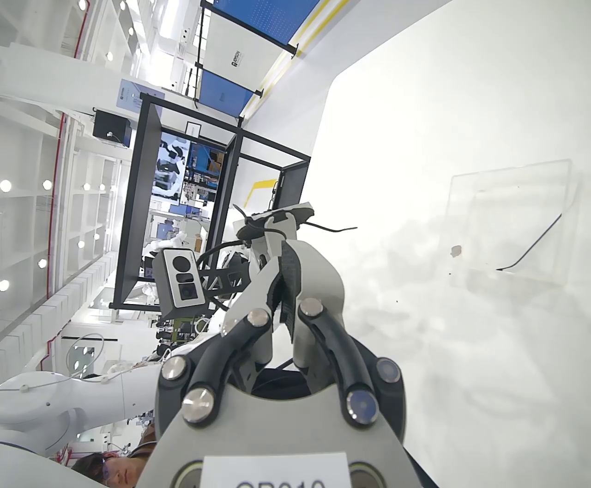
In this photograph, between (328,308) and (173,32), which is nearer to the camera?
(328,308)

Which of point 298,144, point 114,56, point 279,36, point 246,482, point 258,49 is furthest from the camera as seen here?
point 114,56

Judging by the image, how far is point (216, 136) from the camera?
360.3cm

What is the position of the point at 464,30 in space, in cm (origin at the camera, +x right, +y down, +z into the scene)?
(23.6, -27.9, 26.8)

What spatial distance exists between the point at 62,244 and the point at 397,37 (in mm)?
5018

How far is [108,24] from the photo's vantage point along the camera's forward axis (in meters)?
3.250

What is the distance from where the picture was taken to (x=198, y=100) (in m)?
3.717

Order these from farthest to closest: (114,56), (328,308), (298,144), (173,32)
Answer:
1. (173,32)
2. (114,56)
3. (298,144)
4. (328,308)

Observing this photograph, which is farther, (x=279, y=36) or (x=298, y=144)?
(x=279, y=36)

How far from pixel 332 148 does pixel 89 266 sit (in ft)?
17.835

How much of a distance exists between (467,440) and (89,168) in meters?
5.642

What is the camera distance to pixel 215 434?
52mm

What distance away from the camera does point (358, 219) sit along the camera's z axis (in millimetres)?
403

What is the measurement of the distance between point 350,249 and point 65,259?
5043 millimetres

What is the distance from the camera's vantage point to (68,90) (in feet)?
8.102

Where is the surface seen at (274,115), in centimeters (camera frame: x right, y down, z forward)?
(-20.6, -157.3, 288.0)

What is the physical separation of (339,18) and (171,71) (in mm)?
3740

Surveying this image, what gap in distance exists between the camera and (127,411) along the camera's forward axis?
0.372 meters

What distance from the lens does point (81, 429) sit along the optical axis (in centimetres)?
33.6

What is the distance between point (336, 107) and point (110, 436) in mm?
4988

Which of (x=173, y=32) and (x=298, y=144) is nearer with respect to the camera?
(x=298, y=144)

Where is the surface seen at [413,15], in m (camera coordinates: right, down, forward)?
(0.667, -1.199, 1.098)

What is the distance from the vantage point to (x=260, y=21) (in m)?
2.253
